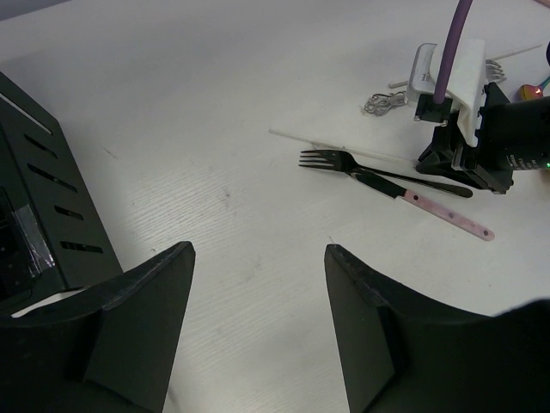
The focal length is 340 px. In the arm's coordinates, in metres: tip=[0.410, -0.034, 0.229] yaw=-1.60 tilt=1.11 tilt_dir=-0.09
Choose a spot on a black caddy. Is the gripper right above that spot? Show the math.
Black caddy: at (51, 198)
Spot straight below the gripper: (241, 272)
Error right in the picture ≈ -0.149 m
Error up in the picture ≈ 0.049 m
Picture right, in the arm's axes = (cos(yaw), sin(yaw)) = (cos(-1.60), sin(-1.60)) = (-0.029, -1.000)
Picture up, in the arm's axes = (-sin(yaw), cos(yaw)) = (1.000, -0.029)
Move = error right × picture right + error up × picture up = -0.149 × (-0.029, -1.000) + 0.049 × (1.000, -0.029) = (0.053, 0.148) m
Goal = tip + move = (0.410, -0.034) + (0.053, 0.148) = (0.463, 0.114) m
Length of the move = √(0.053² + 0.148²) = 0.157 m
Lined up (within 0.02 m)? 0.157 ≥ 0.02, so no
